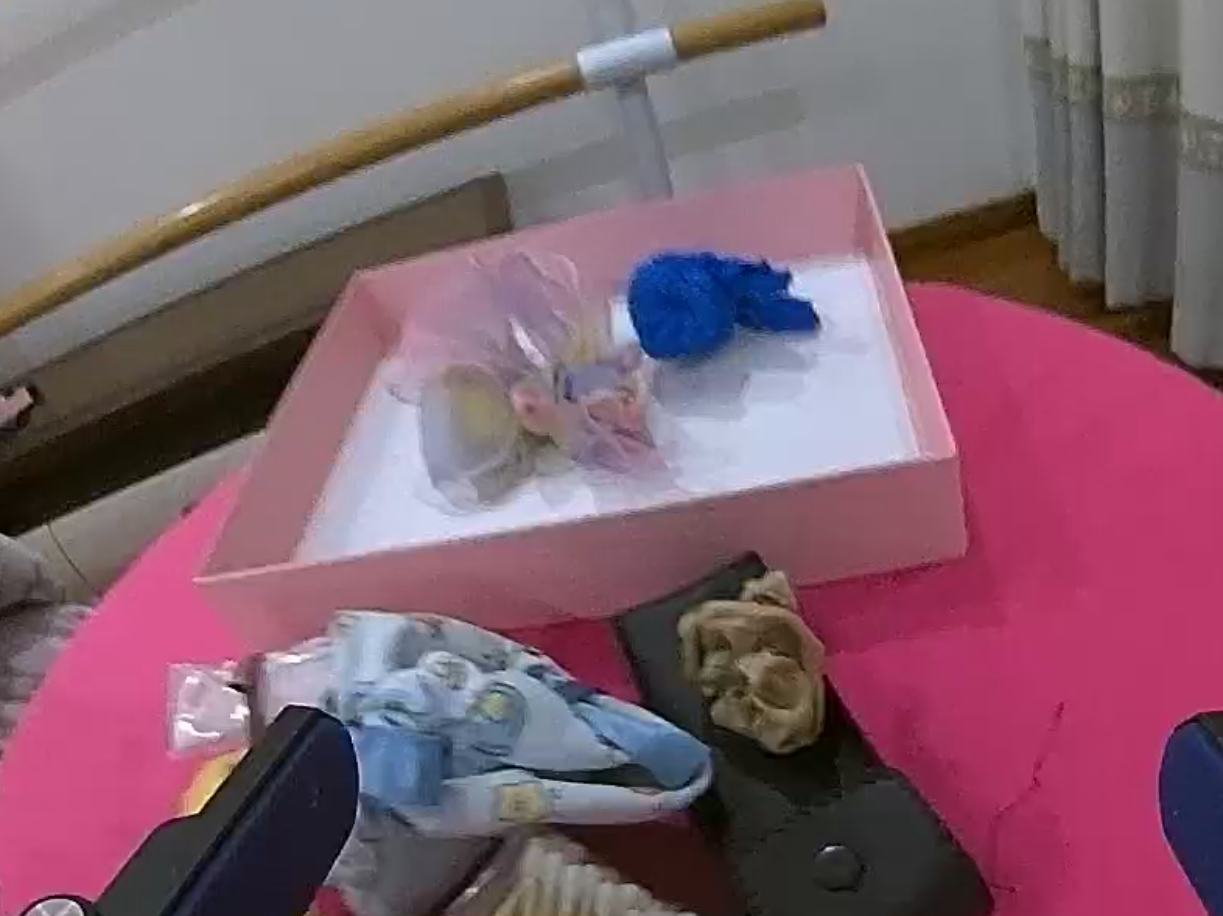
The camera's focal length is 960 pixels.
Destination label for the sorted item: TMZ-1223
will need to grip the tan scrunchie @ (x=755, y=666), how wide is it 0.036 metres
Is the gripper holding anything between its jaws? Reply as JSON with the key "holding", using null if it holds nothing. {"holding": null}
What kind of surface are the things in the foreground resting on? A bright pink rounded tabletop
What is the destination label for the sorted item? The destination label for the sorted item is TMZ-1223.
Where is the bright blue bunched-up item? The bright blue bunched-up item is inside the open box.
